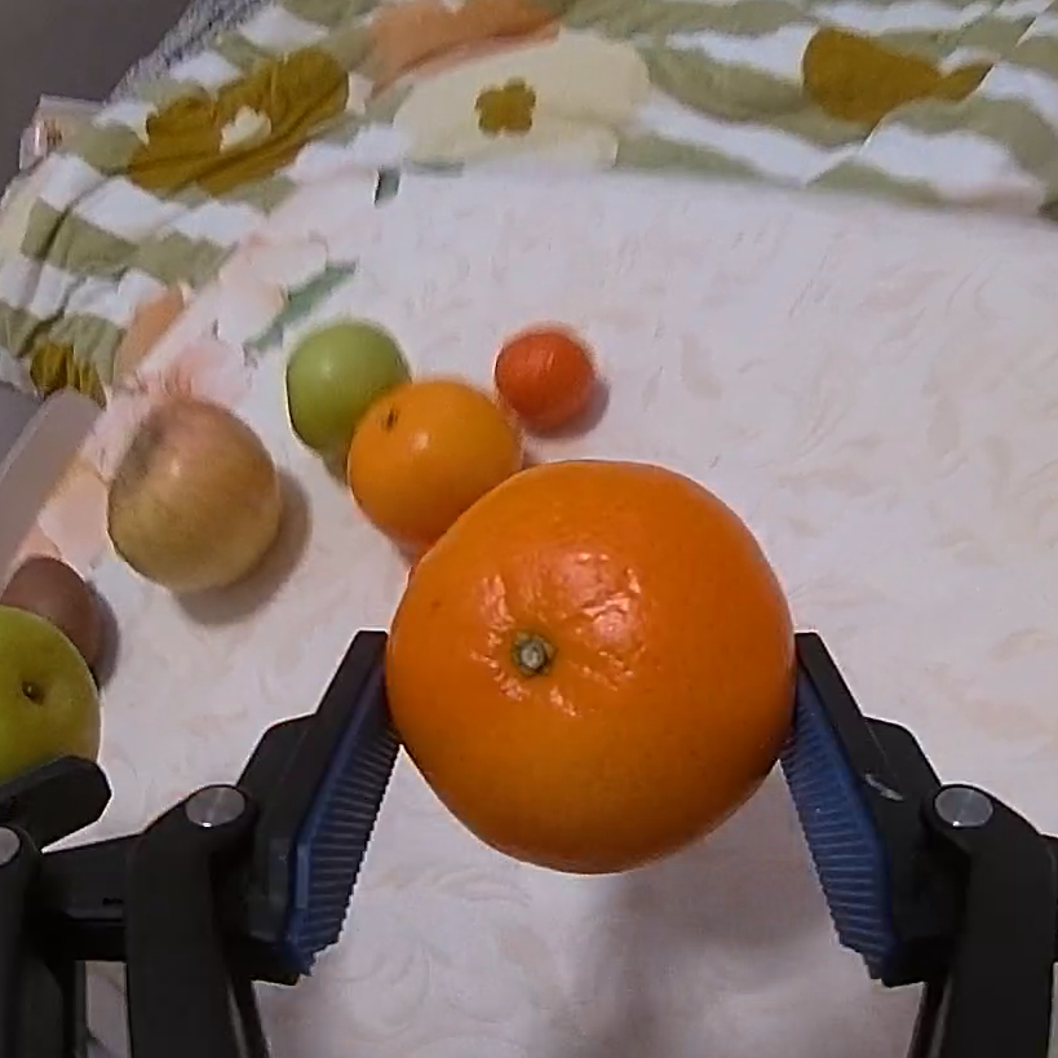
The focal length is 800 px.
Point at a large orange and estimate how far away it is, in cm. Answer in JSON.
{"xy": [592, 651], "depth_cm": 8.8}
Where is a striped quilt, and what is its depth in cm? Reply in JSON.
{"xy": [808, 21], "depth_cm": 66.8}
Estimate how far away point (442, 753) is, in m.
0.09
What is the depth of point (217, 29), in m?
1.13
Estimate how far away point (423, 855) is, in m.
0.21
